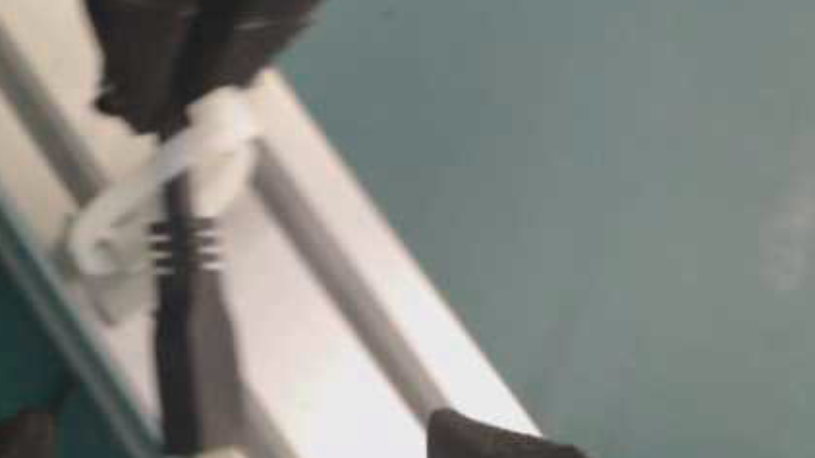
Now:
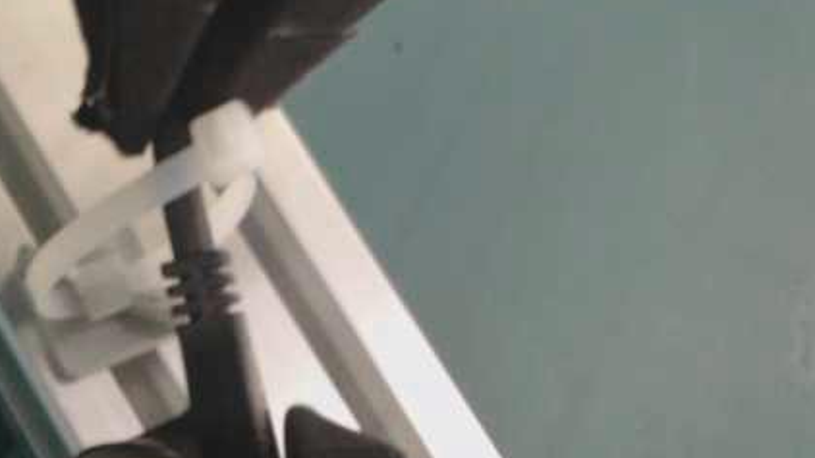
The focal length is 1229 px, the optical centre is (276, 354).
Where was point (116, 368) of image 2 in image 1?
[153, 313]
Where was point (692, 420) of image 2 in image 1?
[670, 334]
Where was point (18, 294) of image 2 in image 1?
[65, 255]
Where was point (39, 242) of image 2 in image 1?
[79, 209]
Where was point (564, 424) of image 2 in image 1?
[553, 343]
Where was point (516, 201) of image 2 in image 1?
[503, 146]
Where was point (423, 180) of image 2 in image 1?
[418, 132]
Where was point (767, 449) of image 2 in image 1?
[741, 356]
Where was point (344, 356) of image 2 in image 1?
[349, 293]
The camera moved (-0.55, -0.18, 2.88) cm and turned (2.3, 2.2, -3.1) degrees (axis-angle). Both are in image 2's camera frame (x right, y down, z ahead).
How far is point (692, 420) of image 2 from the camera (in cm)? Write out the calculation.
Same point in image 1: (670, 334)
Lens distortion: small
Without the rotation = (670, 334) rotated by (-2.3, -2.2, 3.1) degrees = (618, 403)
Disparity in x = 618 - 692 = -74 px
Pixels from centre = 618 - 276 = 342 px
Depth = (focal length × move right - pixels from centre × move ahead) / disparity = (1229 × (-0.55) - 342 × 2.88) / (-74) = (-675.95 - 984.96) / (-74) = -1660.91 / (-74) = 22.4 cm
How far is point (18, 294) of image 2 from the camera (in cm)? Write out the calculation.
Same point in image 1: (65, 255)
Lens distortion: small
Without the rotation = (65, 255) rotated by (-2.3, -2.2, 3.1) degrees = (21, 291)
Disparity in x = 21 - 18 = 3 px, too small to triangulate
Depth ≈ 16.9 cm
